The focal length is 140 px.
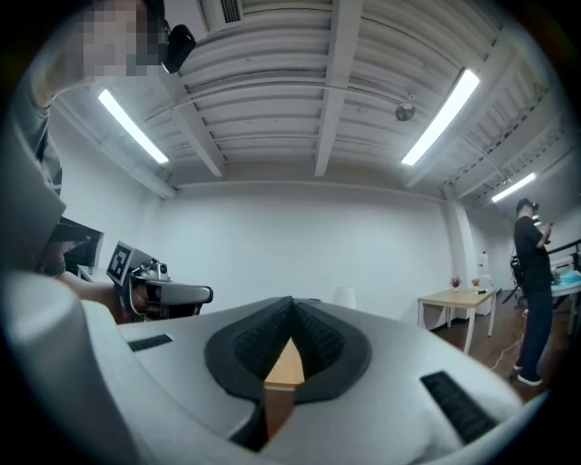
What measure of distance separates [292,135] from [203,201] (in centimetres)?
181.7

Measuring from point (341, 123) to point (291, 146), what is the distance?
2.541 feet

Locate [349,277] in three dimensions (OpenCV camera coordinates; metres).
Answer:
(0.798, 0.654, 1.749)

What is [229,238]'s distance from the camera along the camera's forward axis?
6.415 feet

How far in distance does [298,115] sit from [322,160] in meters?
0.65

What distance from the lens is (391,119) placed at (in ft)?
3.85

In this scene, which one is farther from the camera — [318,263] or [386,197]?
[386,197]

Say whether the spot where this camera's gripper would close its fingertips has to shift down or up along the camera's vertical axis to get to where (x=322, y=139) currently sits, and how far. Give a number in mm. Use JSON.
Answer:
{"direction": "up", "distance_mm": 1085}

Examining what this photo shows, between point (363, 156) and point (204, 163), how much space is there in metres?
2.77

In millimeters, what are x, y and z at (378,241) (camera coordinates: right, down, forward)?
(1315, 168, 1864)

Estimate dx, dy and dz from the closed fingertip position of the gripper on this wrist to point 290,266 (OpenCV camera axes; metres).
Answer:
(-0.007, 0.443, 1.713)

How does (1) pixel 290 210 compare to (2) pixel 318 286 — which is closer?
(2) pixel 318 286

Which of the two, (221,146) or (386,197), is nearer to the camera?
(221,146)

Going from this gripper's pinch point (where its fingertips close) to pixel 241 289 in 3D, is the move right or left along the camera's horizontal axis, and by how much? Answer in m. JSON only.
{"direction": "left", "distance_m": 0.675}

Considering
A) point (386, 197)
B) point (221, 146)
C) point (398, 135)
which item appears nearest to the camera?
point (398, 135)

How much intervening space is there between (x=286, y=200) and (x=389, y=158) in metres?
1.85

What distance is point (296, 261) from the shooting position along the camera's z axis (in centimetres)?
183.7

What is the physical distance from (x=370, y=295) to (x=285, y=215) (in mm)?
1695

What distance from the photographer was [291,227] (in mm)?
1965

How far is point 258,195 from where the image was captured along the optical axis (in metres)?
2.12

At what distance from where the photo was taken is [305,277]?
177.4 centimetres

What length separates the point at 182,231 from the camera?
2.02 metres

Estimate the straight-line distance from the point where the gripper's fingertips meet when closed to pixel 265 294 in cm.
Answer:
184.8

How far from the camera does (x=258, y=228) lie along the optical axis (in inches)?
77.94

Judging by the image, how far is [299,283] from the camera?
175.4 centimetres

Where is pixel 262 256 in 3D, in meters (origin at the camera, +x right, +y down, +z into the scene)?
(-0.395, 0.371, 1.869)

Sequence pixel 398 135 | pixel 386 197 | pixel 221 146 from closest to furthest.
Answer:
pixel 398 135 < pixel 221 146 < pixel 386 197
